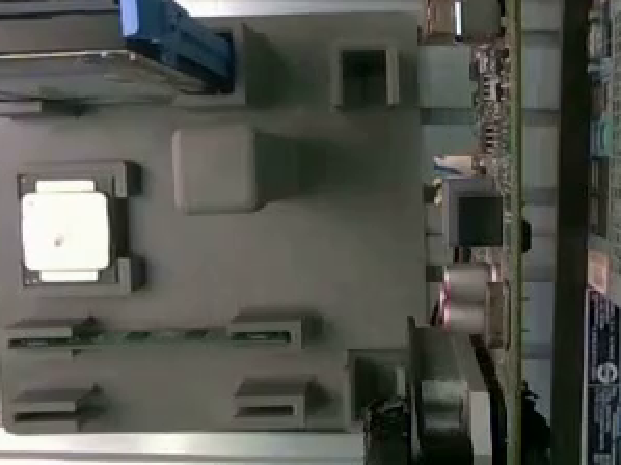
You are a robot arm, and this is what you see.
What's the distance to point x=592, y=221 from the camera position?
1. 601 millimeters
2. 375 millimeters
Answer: 2.
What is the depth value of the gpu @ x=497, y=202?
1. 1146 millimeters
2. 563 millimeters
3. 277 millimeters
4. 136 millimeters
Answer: 4.
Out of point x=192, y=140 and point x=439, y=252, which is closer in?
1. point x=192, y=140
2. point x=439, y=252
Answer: 1.
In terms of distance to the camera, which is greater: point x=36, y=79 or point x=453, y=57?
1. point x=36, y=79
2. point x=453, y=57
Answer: 2.
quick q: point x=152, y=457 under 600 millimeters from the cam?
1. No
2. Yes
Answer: 2.
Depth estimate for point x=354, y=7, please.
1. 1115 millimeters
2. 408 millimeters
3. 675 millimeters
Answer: 2.
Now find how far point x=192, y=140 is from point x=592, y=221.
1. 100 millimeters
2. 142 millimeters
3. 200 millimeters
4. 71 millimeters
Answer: 3.
